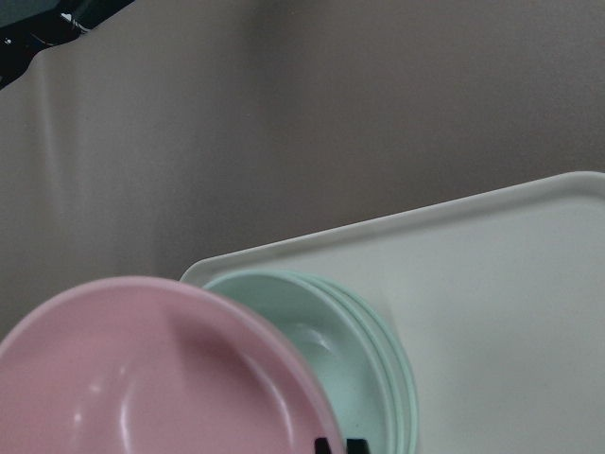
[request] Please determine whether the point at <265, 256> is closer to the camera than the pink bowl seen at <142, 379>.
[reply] No.
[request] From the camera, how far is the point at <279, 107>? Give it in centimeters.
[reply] It's 32.5 cm away.
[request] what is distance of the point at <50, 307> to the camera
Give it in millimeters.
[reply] Depth: 180 mm.
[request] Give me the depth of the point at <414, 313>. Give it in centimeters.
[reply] Depth: 25.9 cm.
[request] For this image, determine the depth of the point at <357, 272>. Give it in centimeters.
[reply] Somewhere near 27.8 cm.
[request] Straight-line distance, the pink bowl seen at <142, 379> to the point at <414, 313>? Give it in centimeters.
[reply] Around 15.3 cm, point to point.
